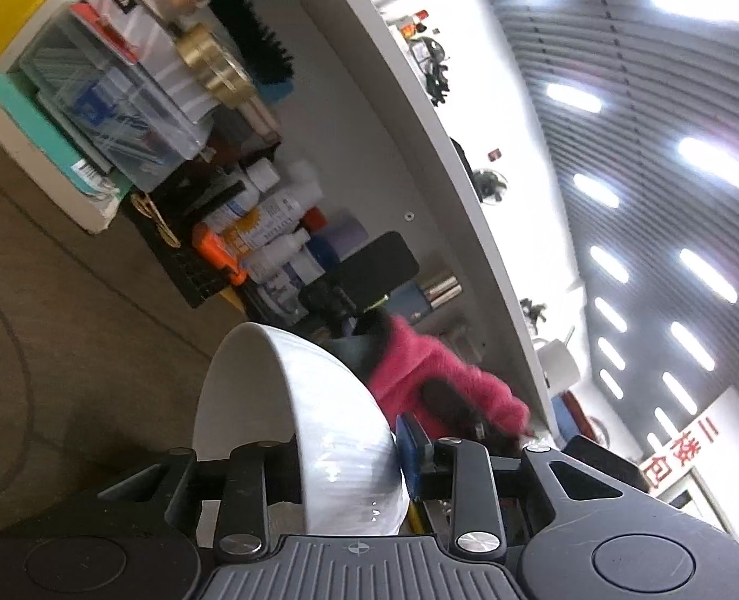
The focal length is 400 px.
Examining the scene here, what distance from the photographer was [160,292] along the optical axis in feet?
0.861

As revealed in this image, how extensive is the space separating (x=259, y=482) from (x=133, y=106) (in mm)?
254

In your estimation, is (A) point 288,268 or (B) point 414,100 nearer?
(B) point 414,100

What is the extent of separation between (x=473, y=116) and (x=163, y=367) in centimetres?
322.7

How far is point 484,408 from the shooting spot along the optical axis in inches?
9.09

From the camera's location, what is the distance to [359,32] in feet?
0.842

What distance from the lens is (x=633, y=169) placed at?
2428 mm

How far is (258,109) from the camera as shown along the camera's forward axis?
341 millimetres

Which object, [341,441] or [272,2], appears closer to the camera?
[341,441]

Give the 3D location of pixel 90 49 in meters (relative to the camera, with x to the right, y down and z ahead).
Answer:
(-0.178, -0.168, 0.176)

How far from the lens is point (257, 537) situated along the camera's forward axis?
5.9 cm

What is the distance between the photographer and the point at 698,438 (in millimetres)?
1485

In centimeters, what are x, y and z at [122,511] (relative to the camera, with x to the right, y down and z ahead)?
(-4.7, 3.9, 5.8)

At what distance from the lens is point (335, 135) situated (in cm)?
44.6

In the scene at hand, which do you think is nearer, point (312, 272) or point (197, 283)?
point (197, 283)

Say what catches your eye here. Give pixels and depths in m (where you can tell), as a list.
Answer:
- white ribbed bowl (330, 423)
- fluffy pink cloth (422, 375): 0.218 m

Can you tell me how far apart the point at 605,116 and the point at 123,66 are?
3.121 m

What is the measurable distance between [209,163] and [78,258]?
14.1 cm
